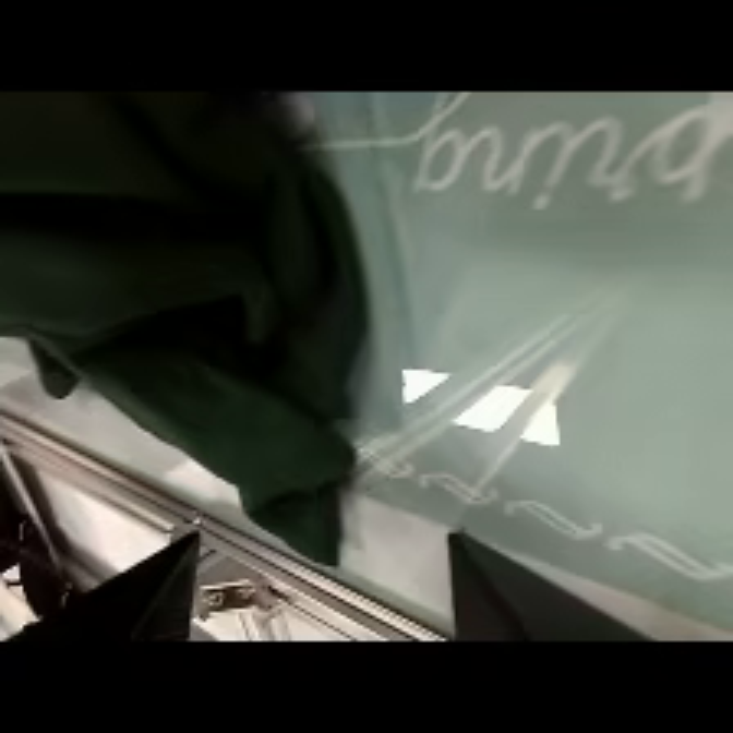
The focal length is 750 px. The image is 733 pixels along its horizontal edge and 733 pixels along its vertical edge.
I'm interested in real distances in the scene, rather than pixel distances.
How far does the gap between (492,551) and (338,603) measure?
0.19 metres

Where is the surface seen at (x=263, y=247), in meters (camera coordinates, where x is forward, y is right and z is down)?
(0.252, -0.019, -0.054)

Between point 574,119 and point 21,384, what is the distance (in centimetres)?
44.9

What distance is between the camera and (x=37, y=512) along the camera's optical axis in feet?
2.17

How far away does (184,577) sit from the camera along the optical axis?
6.97 inches

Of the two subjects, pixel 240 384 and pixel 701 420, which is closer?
pixel 701 420

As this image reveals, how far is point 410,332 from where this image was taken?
0.23 meters

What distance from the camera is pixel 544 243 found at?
0.19 m

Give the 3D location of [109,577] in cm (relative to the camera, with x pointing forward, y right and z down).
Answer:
(60.4, -16.8, 13.6)

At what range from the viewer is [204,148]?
9.36 inches

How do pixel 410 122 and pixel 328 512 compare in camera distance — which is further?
pixel 328 512

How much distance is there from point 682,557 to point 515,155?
11.6 cm

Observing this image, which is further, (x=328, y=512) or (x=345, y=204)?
(x=328, y=512)

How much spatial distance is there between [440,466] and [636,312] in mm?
97

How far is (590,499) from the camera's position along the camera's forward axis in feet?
0.71

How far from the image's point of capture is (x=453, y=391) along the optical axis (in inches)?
9.23

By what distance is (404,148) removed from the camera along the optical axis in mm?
204

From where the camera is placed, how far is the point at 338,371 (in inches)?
10.56

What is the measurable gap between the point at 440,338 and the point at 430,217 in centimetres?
3.7

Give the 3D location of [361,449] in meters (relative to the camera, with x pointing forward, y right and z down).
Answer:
(0.284, 0.016, 0.016)

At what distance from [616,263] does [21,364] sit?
42.8 centimetres
